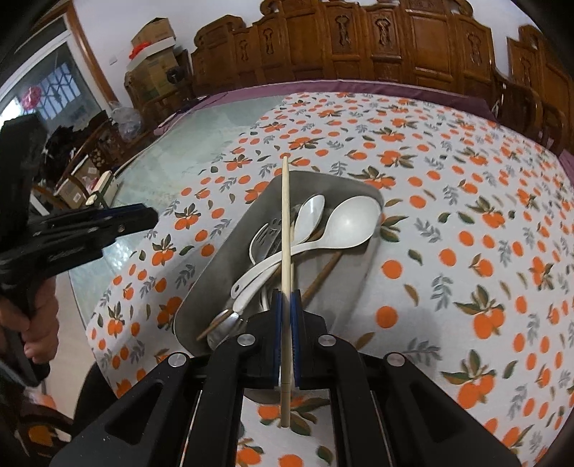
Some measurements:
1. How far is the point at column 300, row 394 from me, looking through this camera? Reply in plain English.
The point at column 300, row 394 sits 15.6 centimetres from the camera.
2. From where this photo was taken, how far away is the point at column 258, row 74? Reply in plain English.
The z-distance from the camera to the point at column 258, row 74 is 117.0 centimetres.
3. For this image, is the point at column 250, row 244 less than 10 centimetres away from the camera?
no
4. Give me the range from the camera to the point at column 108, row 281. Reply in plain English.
The camera depth at the point at column 108, row 281 is 30.9 centimetres.
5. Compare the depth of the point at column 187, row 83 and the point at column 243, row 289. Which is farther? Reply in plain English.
In terms of distance to the camera, between the point at column 187, row 83 and the point at column 243, row 289 the larger belongs to the point at column 187, row 83.
